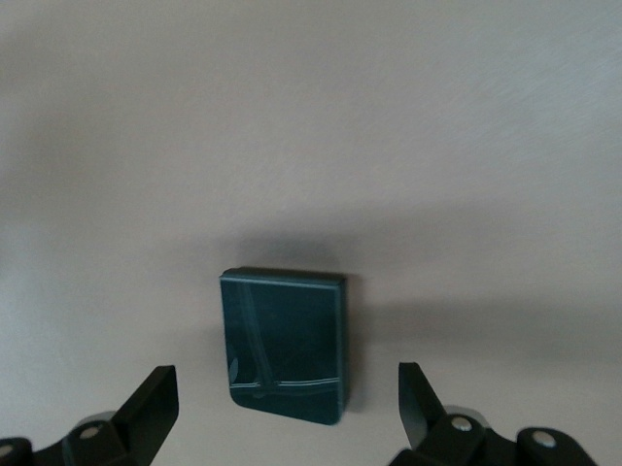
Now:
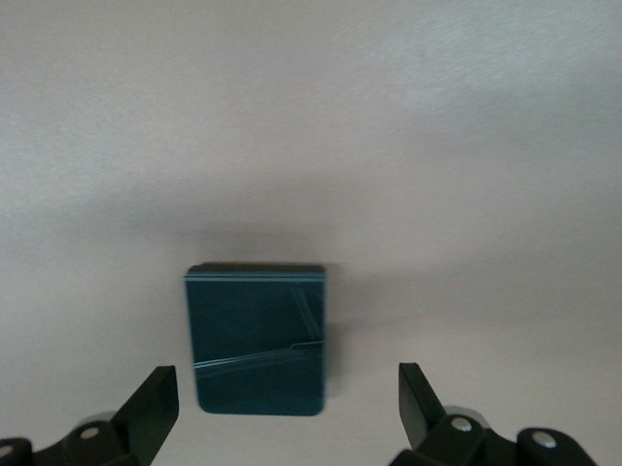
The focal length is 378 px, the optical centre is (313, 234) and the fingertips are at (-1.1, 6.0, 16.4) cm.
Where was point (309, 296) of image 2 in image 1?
[326, 302]
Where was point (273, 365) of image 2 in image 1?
[294, 367]
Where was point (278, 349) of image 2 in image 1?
[299, 352]
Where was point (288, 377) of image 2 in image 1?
[307, 379]
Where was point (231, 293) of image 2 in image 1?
[257, 294]
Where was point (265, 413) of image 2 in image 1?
[287, 414]
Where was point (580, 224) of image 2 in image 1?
out of view
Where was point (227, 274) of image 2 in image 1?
[254, 277]
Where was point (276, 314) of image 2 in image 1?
[297, 317]
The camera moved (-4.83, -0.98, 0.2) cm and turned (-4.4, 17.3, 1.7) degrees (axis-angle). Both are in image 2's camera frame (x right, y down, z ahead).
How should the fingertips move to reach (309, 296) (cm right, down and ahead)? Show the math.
Match in image 1: (326, 302)
Lens distortion: small
Corrected for the turn = (326, 302) rotated by (4.4, -17.3, -1.7) degrees = (212, 275)
Disparity in x = 212 − 309 = -97 px
Pixels from centre = 212 − 313 = -101 px
Depth = (focal length × move right − pixels from centre × move ahead) ÷ disparity = (378 × (-4.83) − (-101) × 0.2) ÷ (-97) = (-1825.74 − (-20.2)) ÷ (-97) = -1805.54 ÷ (-97) = 18.6 cm
Right of the camera = (x − centre x) × depth ÷ focal length = (309 − 313) × 18.6 ÷ 378 = -0.2 cm
Down from the camera = (y − centre y) × depth ÷ focal length = (296 − 234) × 18.6 ÷ 378 = 3.1 cm
From the fingertips = (right, down, depth) − fingertips = (-0.2, 3.1, 18.6) − (-1.1, 6.0, 16.4) = (0.9, -2.9, 2.2) cm
Between the fingers? no
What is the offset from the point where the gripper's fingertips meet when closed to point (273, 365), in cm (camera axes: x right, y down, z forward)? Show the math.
Match in image 1: (294, 367)
Lens distortion: small
Corrected for the turn = (294, 367) rotated by (4.4, -17.3, -1.7) degrees = (180, 344)
Disparity in x = 180 − 273 = -93 px
Pixels from centre = 180 − 313 = -133 px
Depth = (focal length × move right − pixels from centre × move ahead) ÷ disparity = (378 × (-4.83) − (-133) × 0.2) ÷ (-93) = (-1825.74 − (-26.6)) ÷ (-93) = -1799.14 ÷ (-93) = 19.3 cm
Right of the camera = (x − centre x) × depth ÷ focal length = (273 − 313) × 19.3 ÷ 378 = -2.0 cm
Down from the camera = (y − centre y) × depth ÷ focal length = (365 − 234) × 19.3 ÷ 378 = 6.7 cm
From the fingertips = (right, down, depth) − fingertips = (-2.0, 6.7, 19.3) − (-1.1, 6.0, 16.4) = (-0.9, 0.7, 2.9) cm
Between the fingers? no
